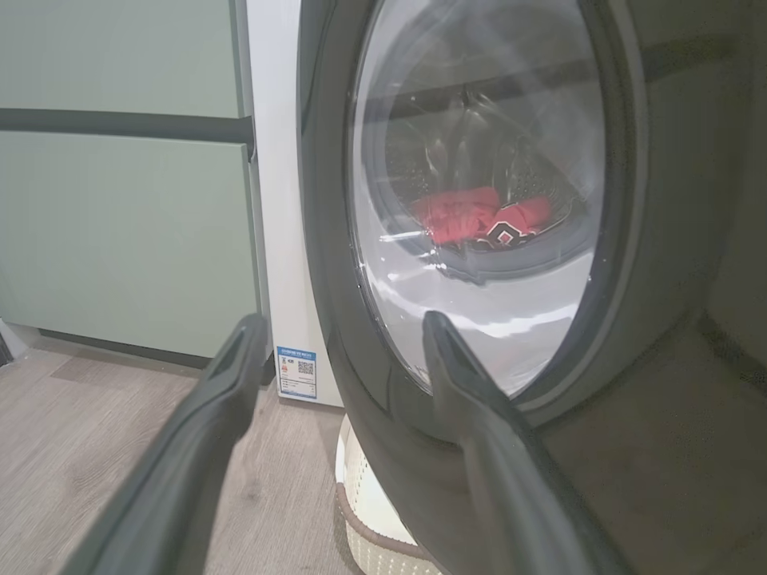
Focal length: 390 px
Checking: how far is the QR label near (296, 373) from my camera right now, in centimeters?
70.2

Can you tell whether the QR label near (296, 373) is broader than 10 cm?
no

